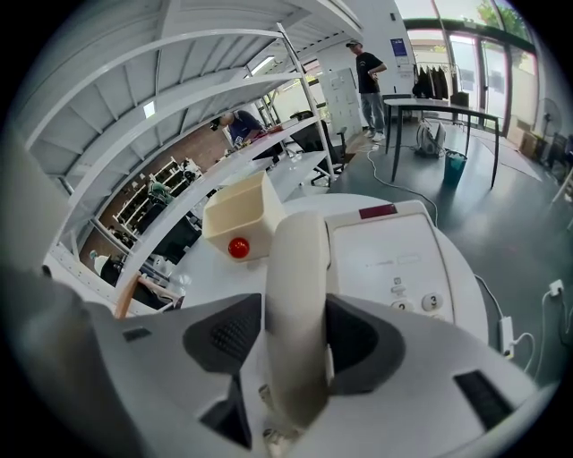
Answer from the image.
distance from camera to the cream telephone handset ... 0.09 m
